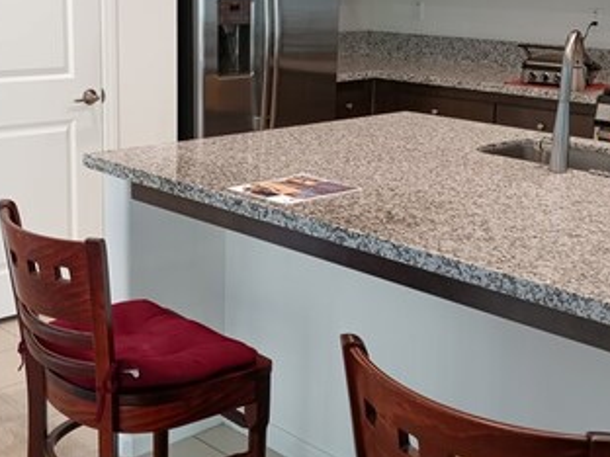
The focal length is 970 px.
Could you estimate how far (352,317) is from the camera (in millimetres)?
2581

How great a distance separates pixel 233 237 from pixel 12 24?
1489 millimetres

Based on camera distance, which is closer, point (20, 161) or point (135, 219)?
point (135, 219)

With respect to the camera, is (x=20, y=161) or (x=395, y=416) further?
(x=20, y=161)

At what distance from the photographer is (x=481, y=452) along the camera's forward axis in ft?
3.83

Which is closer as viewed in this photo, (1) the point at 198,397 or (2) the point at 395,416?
(2) the point at 395,416

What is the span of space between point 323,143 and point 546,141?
2.14 feet

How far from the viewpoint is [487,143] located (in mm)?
2742

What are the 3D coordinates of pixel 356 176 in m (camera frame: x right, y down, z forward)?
(0.12, -0.12, 2.27)

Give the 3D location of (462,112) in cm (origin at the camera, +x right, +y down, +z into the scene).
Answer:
(75, -56, 469)

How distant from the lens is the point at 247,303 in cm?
285

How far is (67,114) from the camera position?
390 centimetres

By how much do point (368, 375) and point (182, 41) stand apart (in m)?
3.19

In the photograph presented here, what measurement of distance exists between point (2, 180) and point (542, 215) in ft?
8.00

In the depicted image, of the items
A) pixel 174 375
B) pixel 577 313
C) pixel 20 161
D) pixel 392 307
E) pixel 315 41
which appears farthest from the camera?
pixel 315 41

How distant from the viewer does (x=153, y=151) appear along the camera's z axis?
2.55 meters

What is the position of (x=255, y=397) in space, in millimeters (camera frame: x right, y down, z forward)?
(-106, 353, 2048)

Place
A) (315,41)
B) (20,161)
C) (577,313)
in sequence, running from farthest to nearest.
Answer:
(315,41), (20,161), (577,313)

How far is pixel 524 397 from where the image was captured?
2.21m

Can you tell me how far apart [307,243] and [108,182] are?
0.87 m

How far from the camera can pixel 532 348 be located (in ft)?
7.11

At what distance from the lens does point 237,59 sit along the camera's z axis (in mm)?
4292

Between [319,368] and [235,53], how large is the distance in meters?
1.98
